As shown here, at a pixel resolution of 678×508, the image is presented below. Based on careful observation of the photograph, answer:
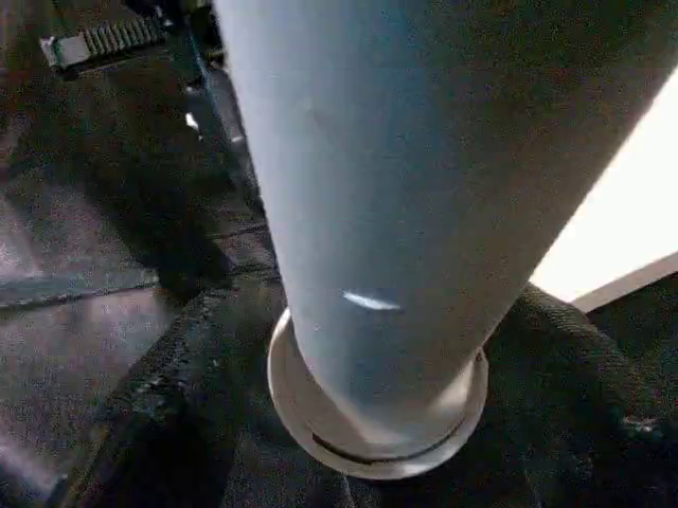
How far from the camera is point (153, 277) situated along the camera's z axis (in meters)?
0.167

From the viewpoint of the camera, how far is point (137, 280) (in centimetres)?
16.7

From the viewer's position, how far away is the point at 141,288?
0.541ft

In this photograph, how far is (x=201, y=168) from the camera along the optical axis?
0.653 ft

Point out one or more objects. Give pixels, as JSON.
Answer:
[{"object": "socket", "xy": [290, 394]}]

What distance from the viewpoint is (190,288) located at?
16.5 cm

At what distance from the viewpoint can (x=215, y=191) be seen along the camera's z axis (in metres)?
0.192
